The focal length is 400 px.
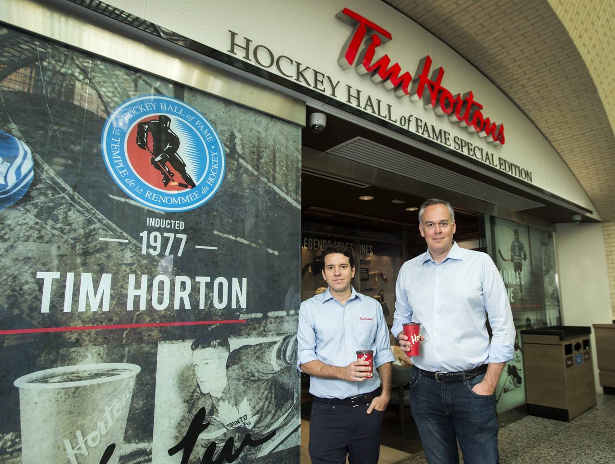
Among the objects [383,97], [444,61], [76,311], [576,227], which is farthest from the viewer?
[576,227]

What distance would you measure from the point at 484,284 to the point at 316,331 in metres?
0.95

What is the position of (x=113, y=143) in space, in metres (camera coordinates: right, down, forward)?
(-0.94, -0.43, 1.91)

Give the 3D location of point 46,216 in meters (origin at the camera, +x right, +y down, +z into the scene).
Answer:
(-1.13, -0.07, 1.71)

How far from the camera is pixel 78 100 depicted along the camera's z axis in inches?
72.4

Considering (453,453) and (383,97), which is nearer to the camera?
(453,453)

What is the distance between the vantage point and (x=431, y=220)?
2.17 metres

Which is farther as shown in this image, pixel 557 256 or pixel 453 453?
pixel 557 256

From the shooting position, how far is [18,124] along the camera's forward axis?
1.68 m

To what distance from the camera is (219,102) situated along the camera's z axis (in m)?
2.33

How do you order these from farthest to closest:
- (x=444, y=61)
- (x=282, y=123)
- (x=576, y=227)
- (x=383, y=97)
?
(x=576, y=227) > (x=444, y=61) > (x=383, y=97) > (x=282, y=123)

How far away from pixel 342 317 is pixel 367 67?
1997mm

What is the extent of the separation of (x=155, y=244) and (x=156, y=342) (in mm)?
481

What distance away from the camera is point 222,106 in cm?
234

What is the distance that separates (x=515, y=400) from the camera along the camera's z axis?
18.0 feet

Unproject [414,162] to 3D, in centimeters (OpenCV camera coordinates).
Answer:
(109, -71, 402)

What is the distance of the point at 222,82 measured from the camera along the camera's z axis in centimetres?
234

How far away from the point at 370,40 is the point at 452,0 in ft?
3.62

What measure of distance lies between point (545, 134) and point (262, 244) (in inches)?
202

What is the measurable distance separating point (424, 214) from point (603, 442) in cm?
439

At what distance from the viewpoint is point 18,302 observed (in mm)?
1601

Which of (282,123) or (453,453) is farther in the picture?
(282,123)

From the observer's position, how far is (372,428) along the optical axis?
83.7 inches
